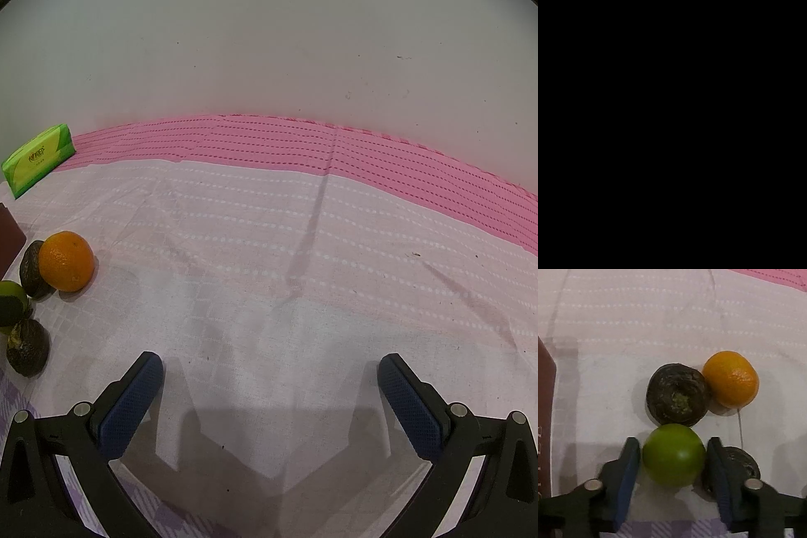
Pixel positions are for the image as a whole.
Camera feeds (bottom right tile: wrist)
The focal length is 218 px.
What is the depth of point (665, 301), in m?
0.187
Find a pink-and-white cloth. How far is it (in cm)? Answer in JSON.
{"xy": [640, 318], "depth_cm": 17.5}
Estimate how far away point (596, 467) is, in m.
0.126
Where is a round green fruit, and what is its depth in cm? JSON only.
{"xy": [674, 455], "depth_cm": 10.6}
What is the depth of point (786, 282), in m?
0.237
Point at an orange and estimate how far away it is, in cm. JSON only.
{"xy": [730, 379], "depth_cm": 12.7}
